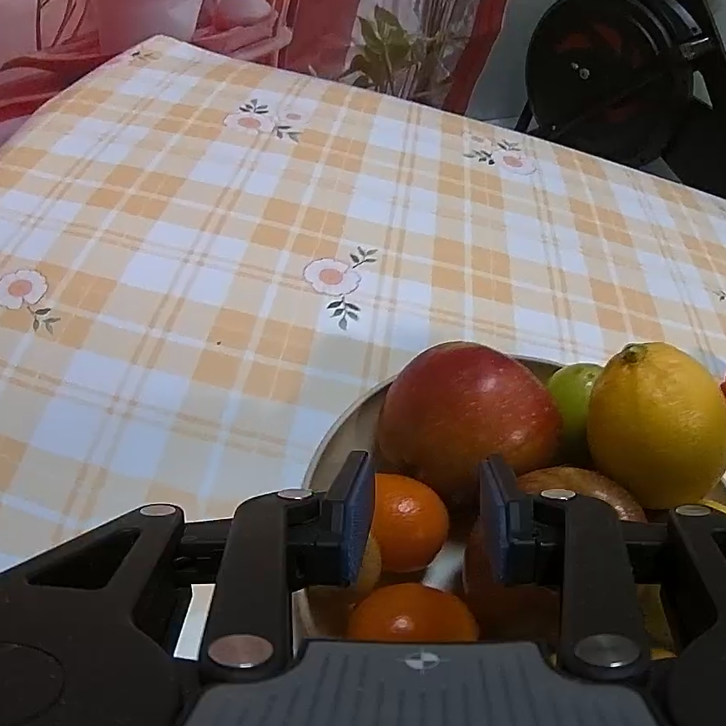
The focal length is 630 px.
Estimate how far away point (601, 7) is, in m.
1.33
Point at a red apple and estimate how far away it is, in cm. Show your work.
Location: (462, 404)
Opposite edges: (431, 486), (514, 359)
Span in the image = √((514 − 431)² + (486 − 359)²) = 152 px
Real span ≈ 5.5 cm
Distance from the camera = focal length × real span / span in the image = 630 × 5.5 / 152 = 22.8 cm
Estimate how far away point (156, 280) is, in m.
0.30
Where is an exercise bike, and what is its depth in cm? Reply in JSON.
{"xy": [615, 61], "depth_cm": 134.8}
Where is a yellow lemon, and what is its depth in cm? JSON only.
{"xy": [657, 423], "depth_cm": 19.5}
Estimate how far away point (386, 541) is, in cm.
19.6
